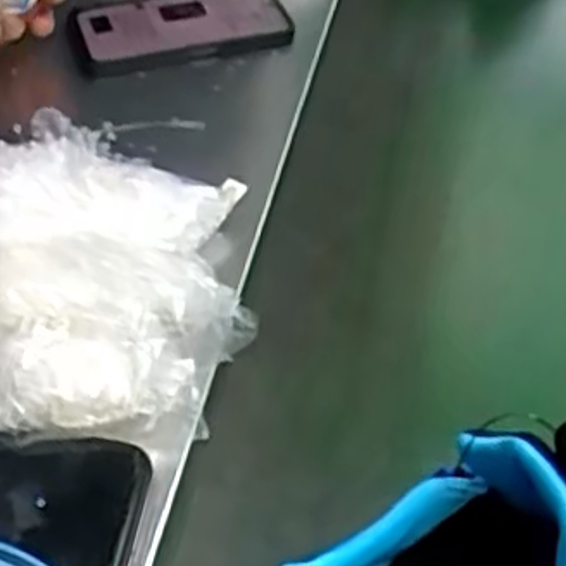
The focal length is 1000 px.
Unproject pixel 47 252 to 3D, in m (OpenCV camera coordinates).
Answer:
(-0.127, -0.016, 0.533)

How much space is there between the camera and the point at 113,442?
508 millimetres

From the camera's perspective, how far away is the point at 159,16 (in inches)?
30.23

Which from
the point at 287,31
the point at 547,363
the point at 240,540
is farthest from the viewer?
the point at 287,31

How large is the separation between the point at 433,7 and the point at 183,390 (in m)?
0.537

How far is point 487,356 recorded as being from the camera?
62.2 cm

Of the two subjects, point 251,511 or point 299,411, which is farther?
point 299,411

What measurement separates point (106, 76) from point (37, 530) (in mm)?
381

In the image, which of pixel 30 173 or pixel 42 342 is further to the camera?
pixel 30 173

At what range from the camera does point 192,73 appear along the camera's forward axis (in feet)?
2.447

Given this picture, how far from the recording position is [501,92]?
0.879 meters

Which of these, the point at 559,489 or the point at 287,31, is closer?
the point at 559,489

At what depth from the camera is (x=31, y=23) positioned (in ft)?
2.325

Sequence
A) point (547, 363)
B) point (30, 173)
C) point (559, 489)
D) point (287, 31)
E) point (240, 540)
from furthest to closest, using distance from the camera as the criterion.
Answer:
point (287, 31)
point (547, 363)
point (30, 173)
point (240, 540)
point (559, 489)

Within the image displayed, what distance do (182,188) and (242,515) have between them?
19.5cm

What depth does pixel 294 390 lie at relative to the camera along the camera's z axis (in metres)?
0.571

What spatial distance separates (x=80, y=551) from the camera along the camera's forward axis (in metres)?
0.465

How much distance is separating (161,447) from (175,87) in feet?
1.071

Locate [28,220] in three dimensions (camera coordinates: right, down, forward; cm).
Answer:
(-14.1, -3.4, 54.3)

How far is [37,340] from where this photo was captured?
506 mm

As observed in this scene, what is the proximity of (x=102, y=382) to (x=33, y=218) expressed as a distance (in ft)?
0.350

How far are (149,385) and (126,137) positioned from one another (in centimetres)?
22.8

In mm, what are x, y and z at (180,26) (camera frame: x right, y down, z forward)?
(-80, -199, 762)
